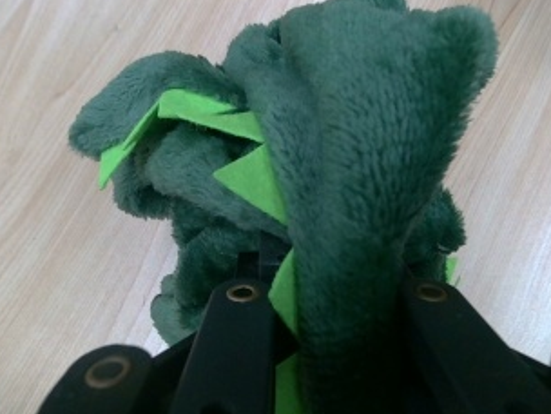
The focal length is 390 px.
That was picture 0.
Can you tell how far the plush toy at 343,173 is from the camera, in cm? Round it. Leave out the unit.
7
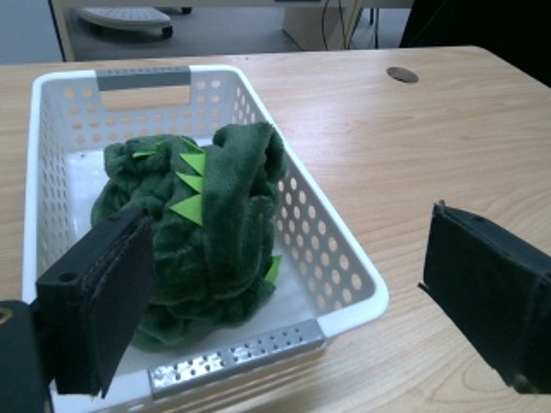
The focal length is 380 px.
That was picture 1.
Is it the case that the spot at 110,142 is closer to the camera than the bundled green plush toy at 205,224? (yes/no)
No
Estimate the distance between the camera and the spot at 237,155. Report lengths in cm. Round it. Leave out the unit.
20
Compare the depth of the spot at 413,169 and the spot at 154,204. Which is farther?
spot at 413,169
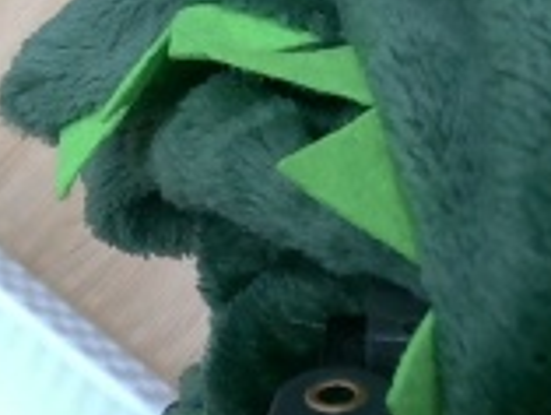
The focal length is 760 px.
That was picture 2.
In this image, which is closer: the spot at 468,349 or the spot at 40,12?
spot at 468,349
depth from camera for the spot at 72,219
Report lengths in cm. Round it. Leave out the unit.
36
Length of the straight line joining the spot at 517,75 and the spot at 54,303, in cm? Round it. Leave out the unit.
29
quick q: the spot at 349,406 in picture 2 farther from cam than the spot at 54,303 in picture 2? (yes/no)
No
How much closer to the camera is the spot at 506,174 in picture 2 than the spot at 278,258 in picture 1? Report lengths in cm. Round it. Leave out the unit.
21
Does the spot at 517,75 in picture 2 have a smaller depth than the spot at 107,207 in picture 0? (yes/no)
Yes
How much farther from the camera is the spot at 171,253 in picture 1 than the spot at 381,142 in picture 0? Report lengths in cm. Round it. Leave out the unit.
12
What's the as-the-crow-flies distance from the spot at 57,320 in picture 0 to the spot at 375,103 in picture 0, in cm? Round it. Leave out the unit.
23
